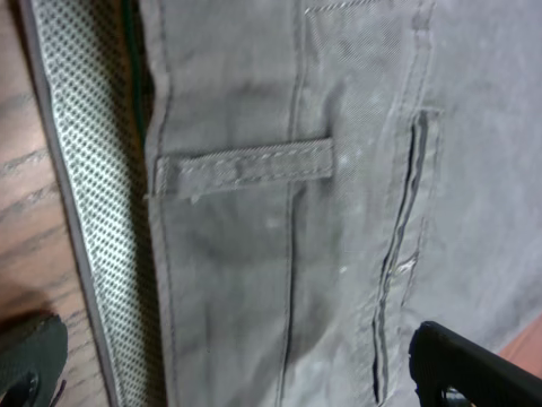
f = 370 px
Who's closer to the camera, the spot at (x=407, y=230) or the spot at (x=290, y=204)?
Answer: Between the spot at (x=407, y=230) and the spot at (x=290, y=204), the one that comes first in depth is the spot at (x=290, y=204).
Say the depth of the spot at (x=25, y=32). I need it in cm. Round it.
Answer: Seen from the camera, the spot at (x=25, y=32) lies at a depth of 8 cm.
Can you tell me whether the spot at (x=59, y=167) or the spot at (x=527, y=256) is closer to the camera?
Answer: Between the spot at (x=59, y=167) and the spot at (x=527, y=256), the one more in the foreground is the spot at (x=59, y=167).
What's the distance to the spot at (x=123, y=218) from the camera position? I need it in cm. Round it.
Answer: Seen from the camera, the spot at (x=123, y=218) lies at a depth of 10 cm.
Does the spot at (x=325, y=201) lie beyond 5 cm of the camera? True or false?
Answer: true
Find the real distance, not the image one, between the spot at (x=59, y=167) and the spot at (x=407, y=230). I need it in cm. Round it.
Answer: The spot at (x=59, y=167) and the spot at (x=407, y=230) are 13 cm apart.
